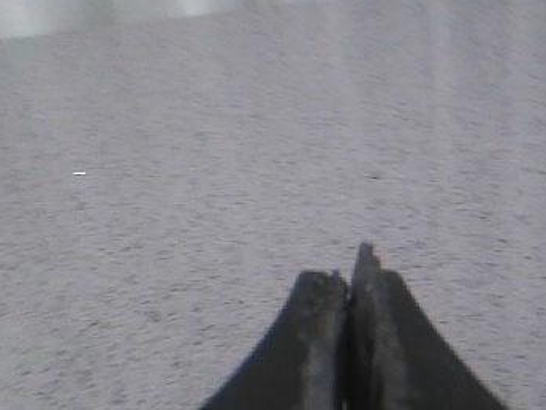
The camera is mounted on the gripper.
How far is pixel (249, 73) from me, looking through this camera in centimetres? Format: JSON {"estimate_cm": 60.7}
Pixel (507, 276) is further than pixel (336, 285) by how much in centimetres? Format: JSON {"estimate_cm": 24.9}
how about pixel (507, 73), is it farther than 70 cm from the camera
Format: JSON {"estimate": false}
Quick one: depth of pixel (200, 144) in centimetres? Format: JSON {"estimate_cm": 51.6}
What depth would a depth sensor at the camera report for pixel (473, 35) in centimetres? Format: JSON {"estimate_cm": 62.0}
